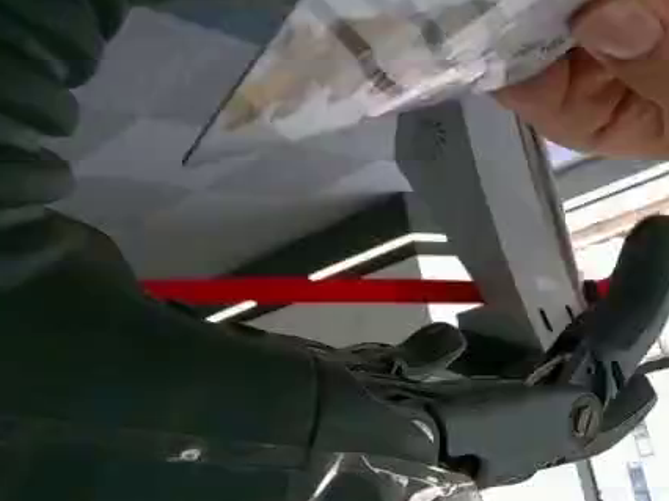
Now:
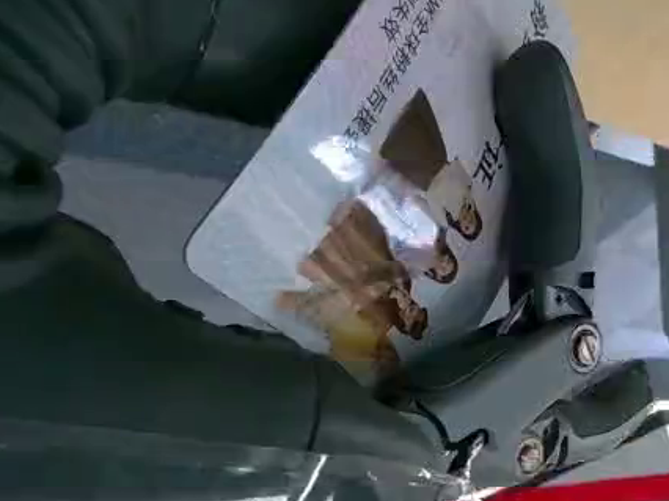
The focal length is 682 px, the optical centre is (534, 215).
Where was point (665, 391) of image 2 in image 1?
[420, 226]
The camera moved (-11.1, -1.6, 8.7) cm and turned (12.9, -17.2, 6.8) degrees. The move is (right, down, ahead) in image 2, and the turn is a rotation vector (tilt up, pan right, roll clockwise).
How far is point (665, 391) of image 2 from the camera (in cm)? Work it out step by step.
Same point in image 1: (420, 226)
Lens distortion: small
Without the rotation = (420, 226) rotated by (-12.9, 17.2, -6.8) degrees = (638, 385)
Shift in x = 638 - 665 = -27 px
Pixels from centre = 638 - 534 = 104 px
Depth = (focal length * move right - pixels from centre * move ahead) / shift = (682 * (-11.1) - 104 * 8.7) / (-27) = (-7570.2 - 904.8) / (-27) = -8475 / (-27) = 313.9 cm
